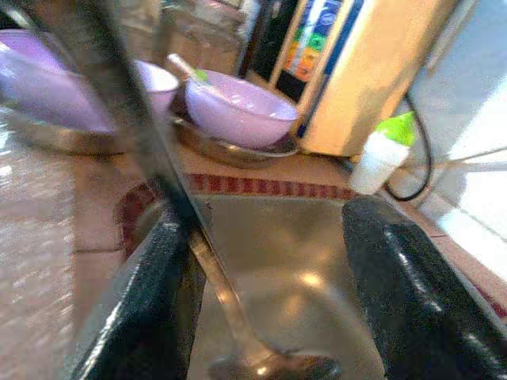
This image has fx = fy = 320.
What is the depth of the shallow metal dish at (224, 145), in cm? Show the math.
Physical span ≈ 12.5 cm
Opposite edges: (179, 138), (290, 155)
Span in pixels = √((290 - 179)² + (155 - 138)²) = 112 px
Distance = focal length · physical span / span in pixels = 320 · 12.5 / 112 = 35.7 cm
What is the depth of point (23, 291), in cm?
15.3
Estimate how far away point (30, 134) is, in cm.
24.3
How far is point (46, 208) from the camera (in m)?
0.206
